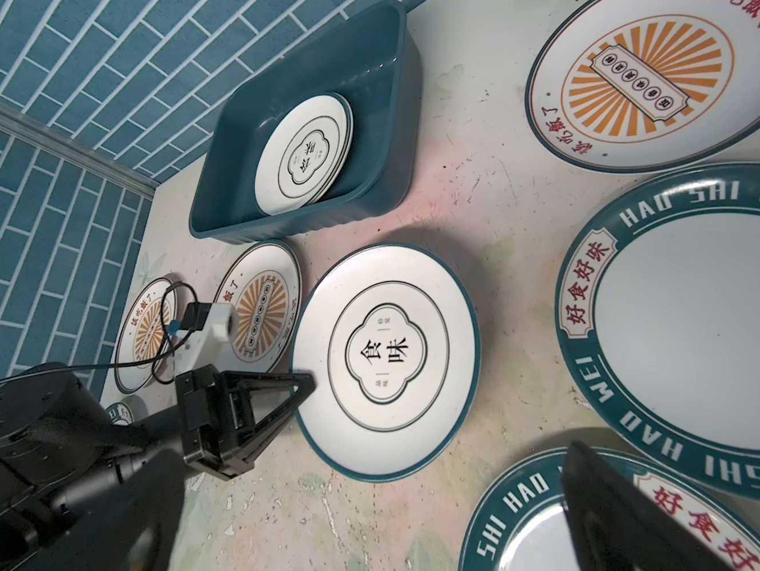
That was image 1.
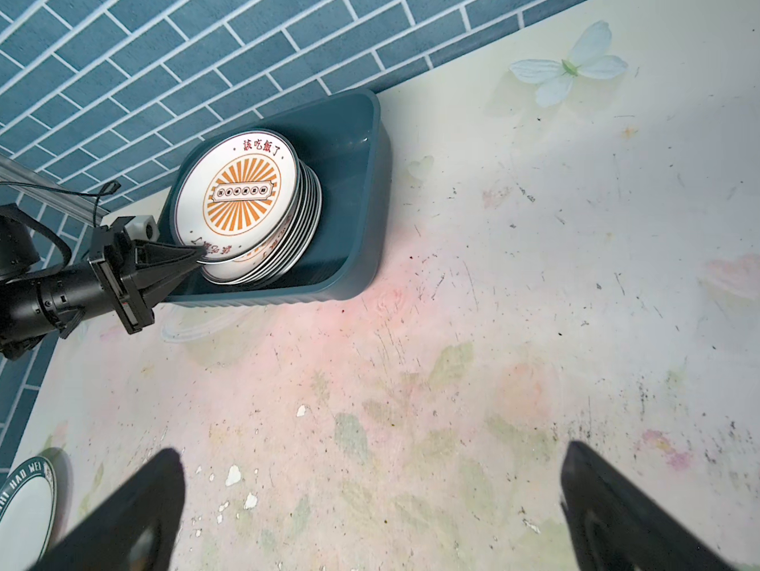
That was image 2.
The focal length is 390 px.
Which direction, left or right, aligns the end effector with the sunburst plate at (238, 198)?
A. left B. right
A
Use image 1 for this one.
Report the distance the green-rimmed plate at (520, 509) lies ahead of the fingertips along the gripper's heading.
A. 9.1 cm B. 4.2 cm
A
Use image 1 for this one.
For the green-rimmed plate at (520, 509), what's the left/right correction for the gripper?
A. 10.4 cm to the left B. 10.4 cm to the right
B
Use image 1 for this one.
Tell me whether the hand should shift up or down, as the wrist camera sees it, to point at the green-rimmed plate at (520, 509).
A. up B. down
B
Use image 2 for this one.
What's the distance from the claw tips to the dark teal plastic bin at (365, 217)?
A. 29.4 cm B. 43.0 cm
A
